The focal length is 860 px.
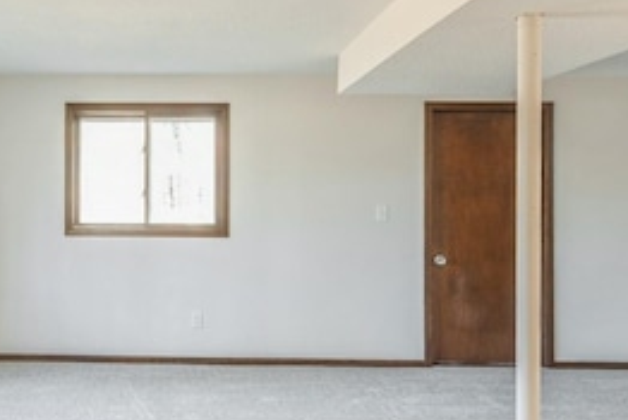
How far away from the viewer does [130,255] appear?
6.21 metres

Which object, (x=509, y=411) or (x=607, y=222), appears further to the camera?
(x=607, y=222)

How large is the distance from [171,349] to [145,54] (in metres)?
2.20

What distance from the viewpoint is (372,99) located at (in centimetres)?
643

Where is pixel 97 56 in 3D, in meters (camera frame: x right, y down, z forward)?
(-1.39, -0.99, 5.37)

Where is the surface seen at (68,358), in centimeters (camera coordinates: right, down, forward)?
(-179, 109, 611)

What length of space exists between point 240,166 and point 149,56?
4.00 ft

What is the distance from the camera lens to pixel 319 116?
6.38 meters

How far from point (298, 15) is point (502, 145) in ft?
8.89

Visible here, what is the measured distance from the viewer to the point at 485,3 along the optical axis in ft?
10.8

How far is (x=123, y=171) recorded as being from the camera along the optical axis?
6.27 metres

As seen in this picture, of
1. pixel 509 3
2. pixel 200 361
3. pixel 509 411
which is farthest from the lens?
pixel 200 361

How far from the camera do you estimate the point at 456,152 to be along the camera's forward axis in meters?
6.56

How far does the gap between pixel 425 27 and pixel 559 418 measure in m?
2.48

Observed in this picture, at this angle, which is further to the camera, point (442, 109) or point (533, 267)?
point (442, 109)

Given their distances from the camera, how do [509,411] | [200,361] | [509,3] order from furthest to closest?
[200,361] > [509,411] > [509,3]

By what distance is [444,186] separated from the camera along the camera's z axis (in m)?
6.55

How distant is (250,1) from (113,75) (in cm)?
242

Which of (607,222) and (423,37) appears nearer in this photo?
(423,37)

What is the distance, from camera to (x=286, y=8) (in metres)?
4.18

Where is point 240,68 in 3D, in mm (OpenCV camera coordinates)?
(-514, -976, 5952)

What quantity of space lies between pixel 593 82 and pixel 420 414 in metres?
2.95

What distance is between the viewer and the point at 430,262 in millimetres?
6519
